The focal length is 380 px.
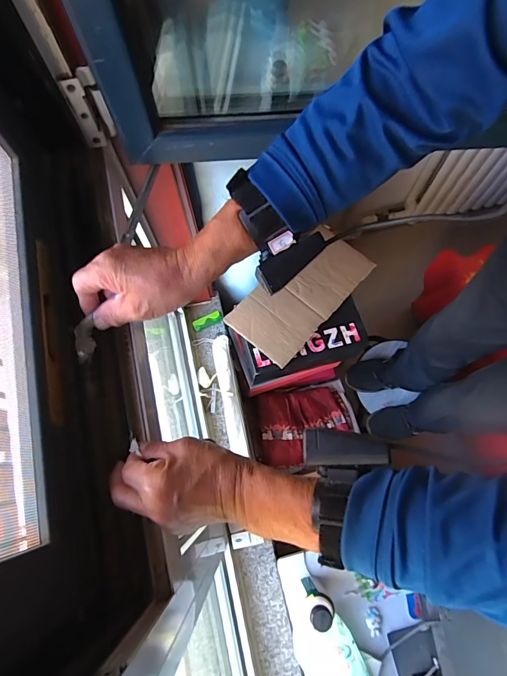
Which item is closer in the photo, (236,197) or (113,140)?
(236,197)

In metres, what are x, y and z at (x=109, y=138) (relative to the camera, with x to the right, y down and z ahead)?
(-0.193, -0.262, 0.529)

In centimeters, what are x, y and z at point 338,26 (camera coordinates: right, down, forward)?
(20.7, -75.9, 100.7)

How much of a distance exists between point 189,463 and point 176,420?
65.5 cm

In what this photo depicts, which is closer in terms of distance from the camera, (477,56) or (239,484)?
(477,56)

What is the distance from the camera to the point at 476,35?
237 millimetres

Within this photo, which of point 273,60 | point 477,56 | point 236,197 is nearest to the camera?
point 477,56

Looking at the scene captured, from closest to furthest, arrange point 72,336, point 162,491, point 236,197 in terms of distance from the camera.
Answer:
point 162,491
point 236,197
point 72,336

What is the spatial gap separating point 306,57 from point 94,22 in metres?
0.916

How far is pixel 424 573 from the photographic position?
24.4cm

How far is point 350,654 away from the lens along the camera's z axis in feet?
2.356

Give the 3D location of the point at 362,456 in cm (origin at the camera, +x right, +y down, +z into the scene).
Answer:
(8.8, 9.8, 30.7)

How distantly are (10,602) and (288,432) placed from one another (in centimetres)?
87.5

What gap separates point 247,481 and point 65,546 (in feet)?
0.531

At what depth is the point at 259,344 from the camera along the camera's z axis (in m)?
0.920

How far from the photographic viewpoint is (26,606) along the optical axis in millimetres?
251

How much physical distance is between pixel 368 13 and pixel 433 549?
3.957 ft

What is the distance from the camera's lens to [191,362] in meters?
1.007

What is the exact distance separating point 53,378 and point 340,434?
0.892 ft

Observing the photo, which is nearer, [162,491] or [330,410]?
[162,491]

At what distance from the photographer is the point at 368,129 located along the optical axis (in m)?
0.306

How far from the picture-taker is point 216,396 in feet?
3.185

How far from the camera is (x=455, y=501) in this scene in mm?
252
